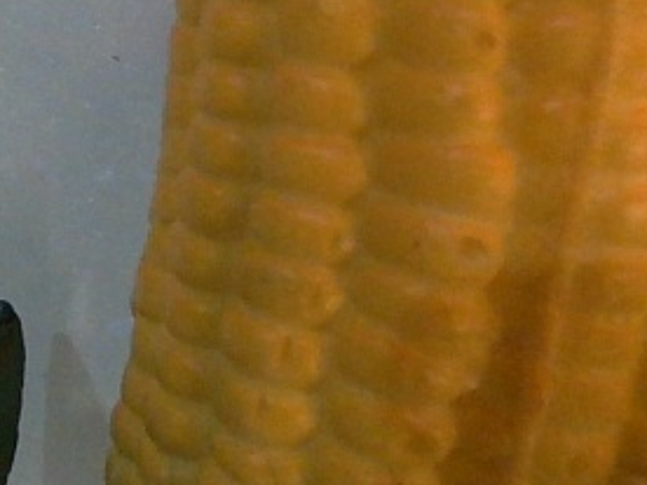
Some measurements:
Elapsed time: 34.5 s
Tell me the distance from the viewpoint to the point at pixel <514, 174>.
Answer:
By my estimate, the point at pixel <514, 174> is 5.9 centimetres from the camera.
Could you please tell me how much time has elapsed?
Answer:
The elapsed time is 34.5 seconds.
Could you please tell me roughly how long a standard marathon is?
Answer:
A standard marathon is about 42.2 kilometres long.
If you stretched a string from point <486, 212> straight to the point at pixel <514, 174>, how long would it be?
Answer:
The distance separating point <486, 212> and the point at pixel <514, 174> is roughly 0.3 centimetres.
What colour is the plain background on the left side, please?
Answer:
Bluish grey
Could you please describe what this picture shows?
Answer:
The picture is a close-up of yellow-orange corn with rows of plump kernels, in front of a plain greyish surface, with a dark object at the left edge.
